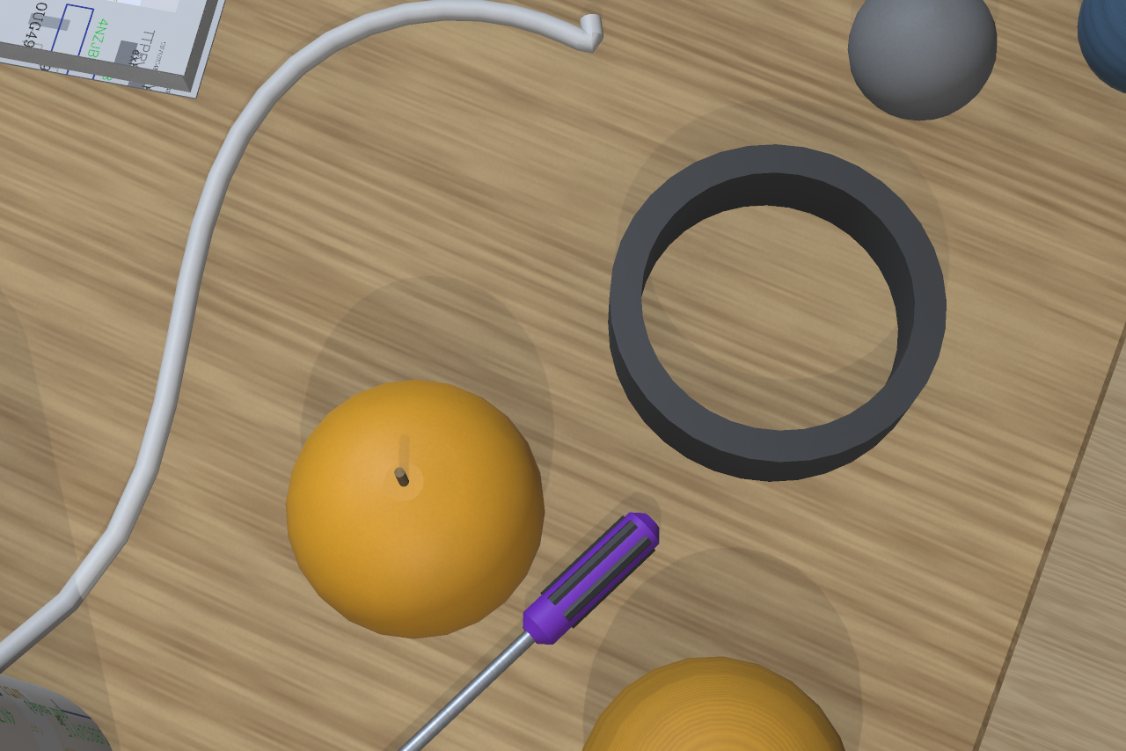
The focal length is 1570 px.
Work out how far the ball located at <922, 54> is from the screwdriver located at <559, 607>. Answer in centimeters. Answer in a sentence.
In the real scene, the ball located at <922, 54> and the screwdriver located at <559, 607> are separated by 18.4 cm, point to point.
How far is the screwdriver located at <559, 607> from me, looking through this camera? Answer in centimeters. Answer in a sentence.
The distance from the camera to the screwdriver located at <559, 607> comes out to 42.5 cm.
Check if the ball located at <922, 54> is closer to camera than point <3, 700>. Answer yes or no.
no
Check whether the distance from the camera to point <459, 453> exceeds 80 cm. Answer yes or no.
no
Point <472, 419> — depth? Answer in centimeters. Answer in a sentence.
The distance from the camera to point <472, 419> comes out to 39.7 cm.
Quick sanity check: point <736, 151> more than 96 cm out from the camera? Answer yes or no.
no
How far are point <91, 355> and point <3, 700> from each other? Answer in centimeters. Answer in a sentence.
A straight line from point <91, 355> to point <3, 700> would be 13.2 cm long.
